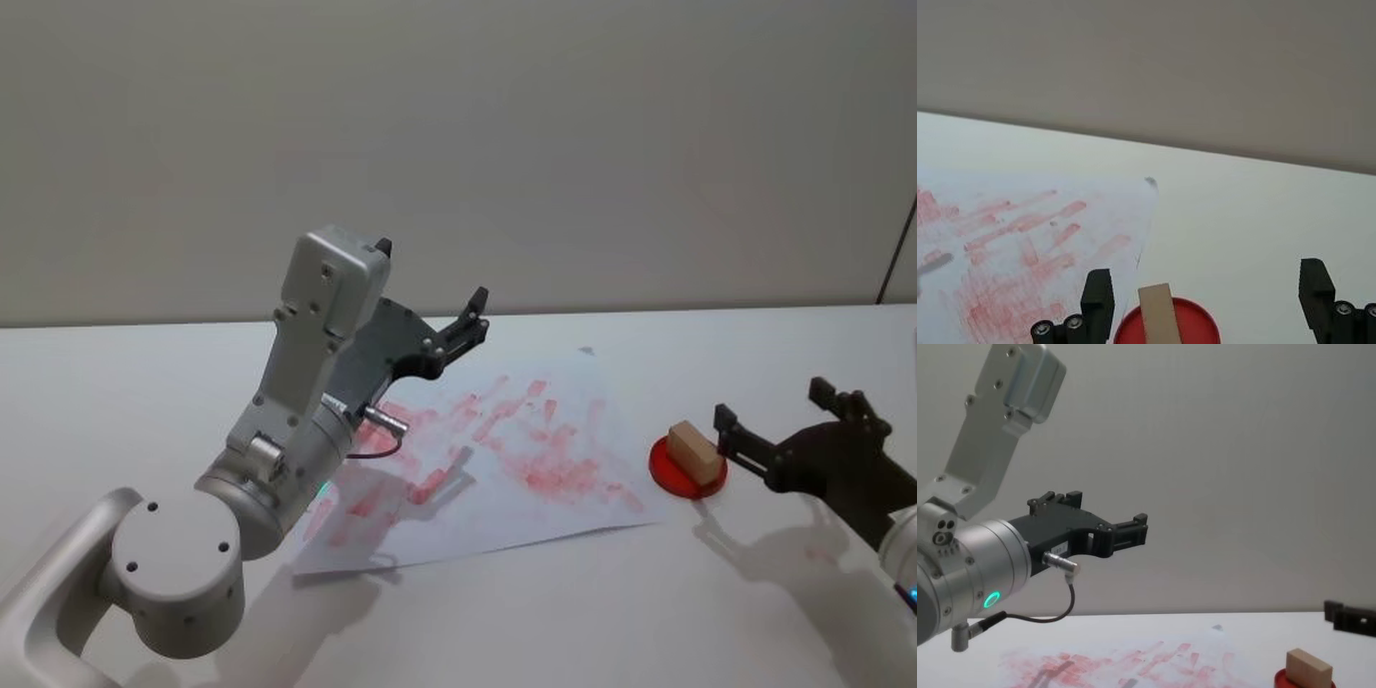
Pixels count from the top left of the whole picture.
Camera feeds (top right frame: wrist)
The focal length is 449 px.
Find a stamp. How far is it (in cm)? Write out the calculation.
Position in the image: (1158, 326)
Edges: (1145, 333), (1177, 328)
Apparent span = sqrt((1177 - 1145)**2 + (333 - 328)**2) = 32 px
Actual span ~ 1.7 cm
Distance = focal length * actual span / apparent span = 449 * 1.7 / 32 = 23.9 cm
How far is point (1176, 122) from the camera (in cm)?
42.3
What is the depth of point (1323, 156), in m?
0.397
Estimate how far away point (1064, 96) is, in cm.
44.3
